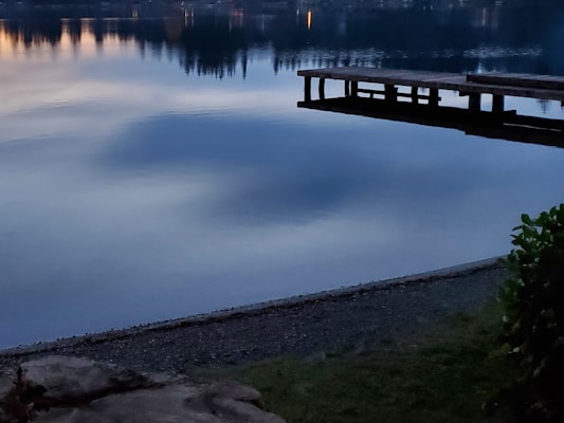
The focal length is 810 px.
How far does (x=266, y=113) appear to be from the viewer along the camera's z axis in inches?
1327

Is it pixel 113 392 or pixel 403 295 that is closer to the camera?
pixel 113 392

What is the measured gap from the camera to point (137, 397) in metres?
4.11

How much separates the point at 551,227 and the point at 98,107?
1276 inches

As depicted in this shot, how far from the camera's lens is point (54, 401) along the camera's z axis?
13.2 ft

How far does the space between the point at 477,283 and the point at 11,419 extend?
7713 millimetres

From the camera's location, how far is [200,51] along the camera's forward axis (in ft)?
224

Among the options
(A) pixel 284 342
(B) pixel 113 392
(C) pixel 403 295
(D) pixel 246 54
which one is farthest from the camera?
(D) pixel 246 54

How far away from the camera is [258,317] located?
942 centimetres

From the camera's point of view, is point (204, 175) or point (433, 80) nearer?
point (204, 175)

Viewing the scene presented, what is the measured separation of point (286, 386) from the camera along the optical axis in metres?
7.13

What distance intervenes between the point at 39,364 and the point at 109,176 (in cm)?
1732

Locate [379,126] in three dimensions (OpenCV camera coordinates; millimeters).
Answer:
(3437, -3045, 29219)

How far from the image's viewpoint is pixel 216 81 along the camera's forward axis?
1826 inches

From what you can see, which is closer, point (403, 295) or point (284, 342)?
point (284, 342)

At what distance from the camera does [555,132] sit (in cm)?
2657

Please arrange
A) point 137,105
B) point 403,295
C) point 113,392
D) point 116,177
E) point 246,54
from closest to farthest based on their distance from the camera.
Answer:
point 113,392 < point 403,295 < point 116,177 < point 137,105 < point 246,54

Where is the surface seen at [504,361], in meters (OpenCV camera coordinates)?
(1.45, 0.97, 5.62)

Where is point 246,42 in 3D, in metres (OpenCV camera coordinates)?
(-3.48, -16.44, 78.35)

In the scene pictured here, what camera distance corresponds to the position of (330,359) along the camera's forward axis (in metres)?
7.91

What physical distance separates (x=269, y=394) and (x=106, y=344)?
2.43 m

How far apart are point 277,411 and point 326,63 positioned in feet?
153

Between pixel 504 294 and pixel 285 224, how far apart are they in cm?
1168
